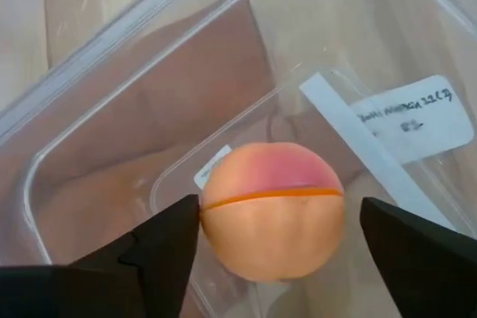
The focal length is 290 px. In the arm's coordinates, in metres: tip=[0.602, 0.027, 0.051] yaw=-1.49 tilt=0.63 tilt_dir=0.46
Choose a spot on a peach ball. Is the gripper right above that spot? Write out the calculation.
Peach ball: at (270, 213)
Going straight down, the gripper lands at: (277, 209)
Error right in the picture ≈ -0.001 m
Error up in the picture ≈ -0.002 m
Picture right, in the arm's axes = (cos(yaw), sin(yaw)) = (cos(-1.49), sin(-1.49)) = (0.081, -0.997)
Picture up, in the arm's axes = (-sin(yaw), cos(yaw)) = (0.997, 0.081)
Move = error right · picture right + error up · picture up = -0.001 · (0.081, -0.997) + (-0.002) · (0.997, 0.081) = (-0.002, 0.001) m
Goal = tip + move = (0.602, 0.027) + (-0.002, 0.001) = (0.600, 0.028) m
Length of the move = √((-0.002)² + 0.001²) = 0.002 m
Lined up (within 0.02 m)? 0.002 < 0.02, so yes
